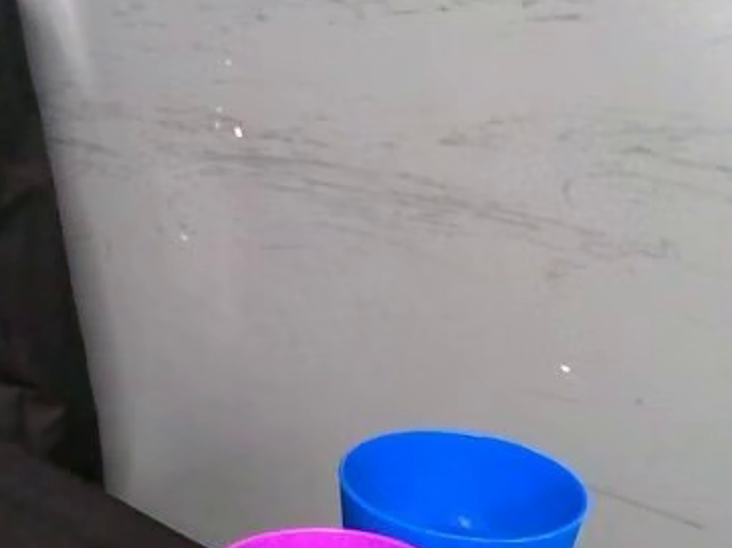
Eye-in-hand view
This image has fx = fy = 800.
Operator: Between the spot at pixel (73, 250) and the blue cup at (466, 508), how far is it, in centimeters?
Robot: 80.2 cm
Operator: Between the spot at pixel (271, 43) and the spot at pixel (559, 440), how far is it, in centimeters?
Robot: 39.2 cm
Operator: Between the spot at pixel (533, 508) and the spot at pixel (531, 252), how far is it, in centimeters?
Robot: 37.3 cm
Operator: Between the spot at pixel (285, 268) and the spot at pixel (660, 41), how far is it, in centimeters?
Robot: 36.0 cm
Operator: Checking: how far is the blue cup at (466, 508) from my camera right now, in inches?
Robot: 9.0 in
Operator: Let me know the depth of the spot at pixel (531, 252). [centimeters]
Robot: 58.2 cm
